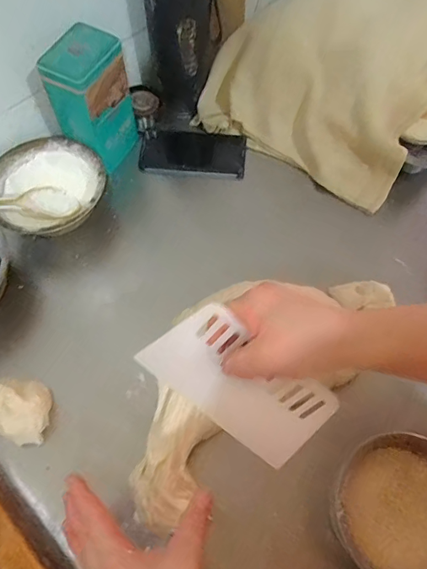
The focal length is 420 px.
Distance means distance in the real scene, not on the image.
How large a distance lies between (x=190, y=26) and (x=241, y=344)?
18.71 inches

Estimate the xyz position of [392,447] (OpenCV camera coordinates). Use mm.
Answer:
(184, 168, 436)

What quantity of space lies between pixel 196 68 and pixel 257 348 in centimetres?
49.8

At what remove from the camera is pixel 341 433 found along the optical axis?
556 mm

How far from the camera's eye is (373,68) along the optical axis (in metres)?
0.661

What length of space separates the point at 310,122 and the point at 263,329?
0.452 metres

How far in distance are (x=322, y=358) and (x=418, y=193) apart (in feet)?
1.482

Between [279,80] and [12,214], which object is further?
[279,80]

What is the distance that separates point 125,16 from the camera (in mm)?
624

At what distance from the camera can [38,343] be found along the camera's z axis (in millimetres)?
648

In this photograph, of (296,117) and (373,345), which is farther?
(296,117)

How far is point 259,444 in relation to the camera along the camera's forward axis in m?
0.410

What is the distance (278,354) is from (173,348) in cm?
11.0

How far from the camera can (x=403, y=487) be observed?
0.424m

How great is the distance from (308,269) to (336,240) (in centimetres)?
6.3

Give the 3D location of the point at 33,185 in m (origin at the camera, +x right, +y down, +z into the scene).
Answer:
(-0.268, -0.148, 0.632)

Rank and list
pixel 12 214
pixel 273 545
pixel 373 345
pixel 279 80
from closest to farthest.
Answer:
pixel 373 345, pixel 273 545, pixel 12 214, pixel 279 80

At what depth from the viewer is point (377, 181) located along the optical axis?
0.648 m

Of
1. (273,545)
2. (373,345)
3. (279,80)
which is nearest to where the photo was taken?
(373,345)

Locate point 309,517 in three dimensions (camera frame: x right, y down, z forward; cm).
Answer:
(12.1, 29.3, 53.1)

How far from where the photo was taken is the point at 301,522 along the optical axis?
530mm

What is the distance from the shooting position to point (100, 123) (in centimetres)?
58.9
